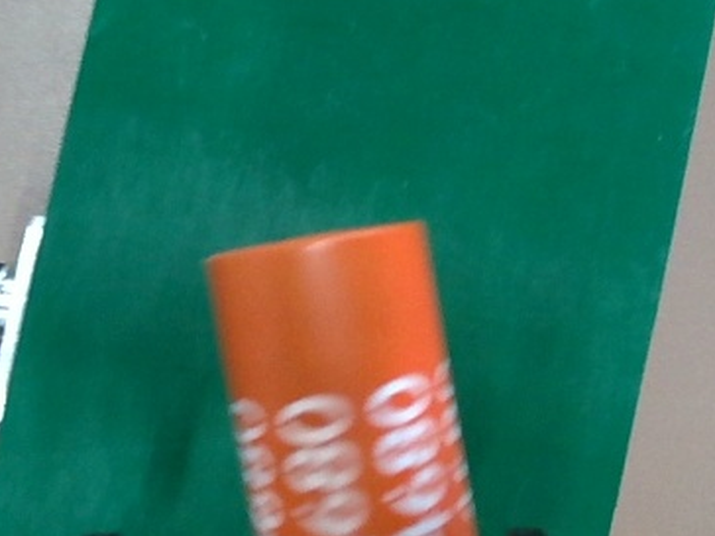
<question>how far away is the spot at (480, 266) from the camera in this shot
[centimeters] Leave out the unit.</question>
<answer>18</answer>
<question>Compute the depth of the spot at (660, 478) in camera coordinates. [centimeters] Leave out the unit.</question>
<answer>27</answer>
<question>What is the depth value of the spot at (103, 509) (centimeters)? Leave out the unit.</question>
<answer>17</answer>
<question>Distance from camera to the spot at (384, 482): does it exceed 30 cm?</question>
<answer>No.</answer>
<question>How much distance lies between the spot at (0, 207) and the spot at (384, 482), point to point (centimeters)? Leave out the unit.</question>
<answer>17</answer>
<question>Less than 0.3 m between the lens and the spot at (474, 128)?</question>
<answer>Yes.</answer>
